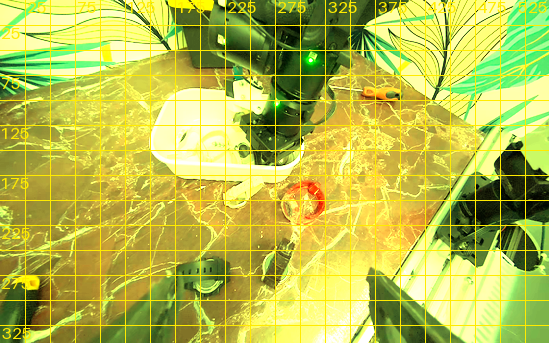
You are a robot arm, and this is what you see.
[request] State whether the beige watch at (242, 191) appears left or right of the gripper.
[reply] left
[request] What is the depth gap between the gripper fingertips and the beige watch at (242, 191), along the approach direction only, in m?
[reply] 0.193
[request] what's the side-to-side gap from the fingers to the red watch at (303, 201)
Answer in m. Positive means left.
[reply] -0.053
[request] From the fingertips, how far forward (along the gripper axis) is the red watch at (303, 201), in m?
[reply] 0.220
